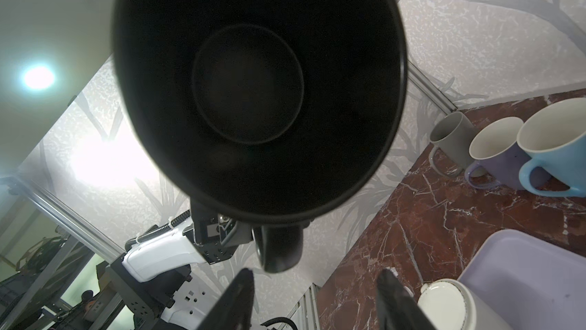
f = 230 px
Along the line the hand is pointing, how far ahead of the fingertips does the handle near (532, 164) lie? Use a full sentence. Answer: In the gripper's forward direction, the gap from the tips to the handle near (532, 164) measures 19.2 centimeters.
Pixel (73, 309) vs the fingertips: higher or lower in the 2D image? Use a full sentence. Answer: Pixel (73, 309) is lower in the 2D image.
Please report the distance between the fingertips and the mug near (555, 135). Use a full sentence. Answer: The straight-line distance between the gripper tips and the mug near (555, 135) is 40.2 centimeters.
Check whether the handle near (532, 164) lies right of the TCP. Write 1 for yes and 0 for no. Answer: 1
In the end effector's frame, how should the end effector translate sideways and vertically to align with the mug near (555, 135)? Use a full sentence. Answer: The sideways and vertical offset from the gripper's axis to the mug near (555, 135) is 33.4 centimeters right and 4.3 centimeters down.
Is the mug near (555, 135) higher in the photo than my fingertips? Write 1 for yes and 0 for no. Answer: 1.
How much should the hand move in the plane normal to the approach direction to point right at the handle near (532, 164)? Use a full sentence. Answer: To center the handle near (532, 164) on the tool axis, the gripper moves 28.8 centimeters right and 6.7 centimeters down.
